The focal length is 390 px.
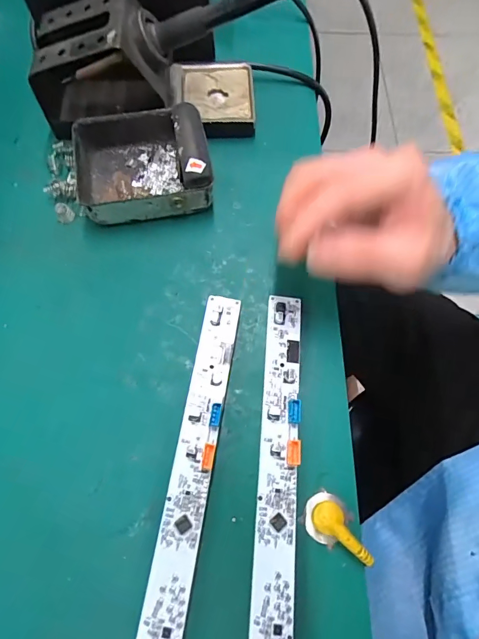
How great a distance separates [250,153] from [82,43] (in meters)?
0.14

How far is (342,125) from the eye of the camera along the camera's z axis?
1.27 m

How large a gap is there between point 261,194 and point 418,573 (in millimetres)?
376

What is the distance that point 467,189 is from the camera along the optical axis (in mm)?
240

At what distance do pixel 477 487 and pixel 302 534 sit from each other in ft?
0.69

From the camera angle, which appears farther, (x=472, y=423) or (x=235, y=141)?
(x=472, y=423)

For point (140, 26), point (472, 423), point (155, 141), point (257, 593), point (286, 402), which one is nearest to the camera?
point (257, 593)

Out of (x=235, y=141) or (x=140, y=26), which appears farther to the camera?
(x=235, y=141)

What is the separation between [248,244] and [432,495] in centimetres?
29.5

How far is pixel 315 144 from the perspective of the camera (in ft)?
1.08

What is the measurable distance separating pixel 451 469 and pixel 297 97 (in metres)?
0.36

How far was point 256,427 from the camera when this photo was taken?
234 millimetres

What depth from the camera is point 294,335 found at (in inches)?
9.83

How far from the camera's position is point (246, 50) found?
381 millimetres

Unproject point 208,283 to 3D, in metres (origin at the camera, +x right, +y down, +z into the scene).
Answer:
(-0.021, -0.025, 0.273)

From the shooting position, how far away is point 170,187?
300 mm

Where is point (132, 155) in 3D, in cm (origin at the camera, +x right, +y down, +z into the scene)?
(-8.4, -12.9, 31.1)

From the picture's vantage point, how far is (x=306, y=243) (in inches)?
7.83

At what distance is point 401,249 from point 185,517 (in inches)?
7.14

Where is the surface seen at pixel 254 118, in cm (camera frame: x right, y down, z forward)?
(1.3, -16.3, 31.9)

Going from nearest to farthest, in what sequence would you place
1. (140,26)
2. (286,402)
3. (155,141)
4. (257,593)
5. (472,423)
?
1. (257,593)
2. (286,402)
3. (140,26)
4. (155,141)
5. (472,423)

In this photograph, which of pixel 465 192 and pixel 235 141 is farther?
pixel 235 141

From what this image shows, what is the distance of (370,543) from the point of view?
0.40 metres
